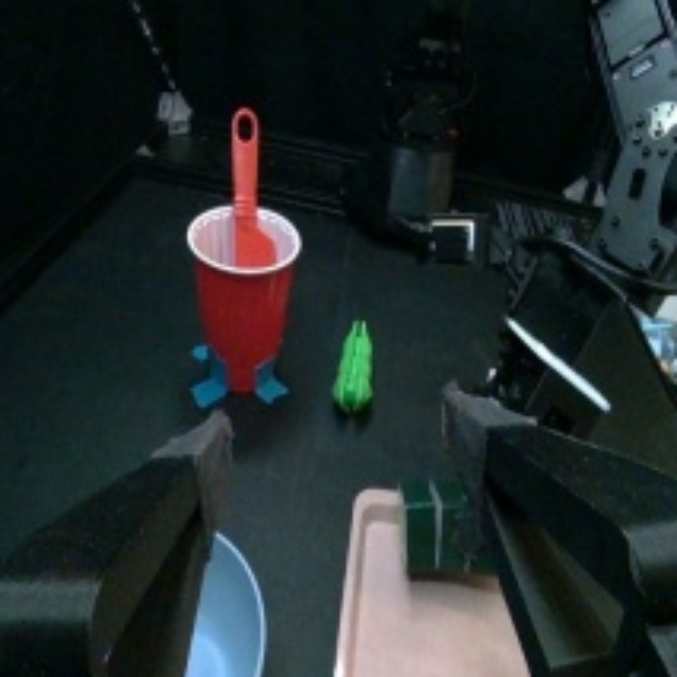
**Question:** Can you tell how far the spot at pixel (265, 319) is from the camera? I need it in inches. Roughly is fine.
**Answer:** Maybe 17in.

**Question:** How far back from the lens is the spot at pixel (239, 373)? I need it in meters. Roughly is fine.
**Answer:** 0.47m from the camera.

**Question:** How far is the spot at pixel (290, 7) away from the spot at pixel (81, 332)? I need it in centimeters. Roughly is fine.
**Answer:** That's roughly 61cm.

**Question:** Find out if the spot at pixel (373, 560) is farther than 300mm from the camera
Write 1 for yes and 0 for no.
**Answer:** 1

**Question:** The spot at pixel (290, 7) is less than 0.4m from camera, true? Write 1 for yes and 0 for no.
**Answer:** 0

